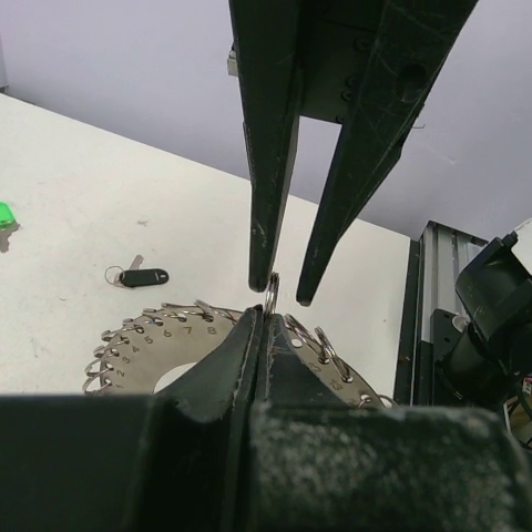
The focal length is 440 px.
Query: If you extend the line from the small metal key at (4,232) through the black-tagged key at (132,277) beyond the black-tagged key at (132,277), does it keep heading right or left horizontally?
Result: right
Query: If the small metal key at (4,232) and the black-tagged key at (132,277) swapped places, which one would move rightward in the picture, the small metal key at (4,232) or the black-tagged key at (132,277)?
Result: the small metal key
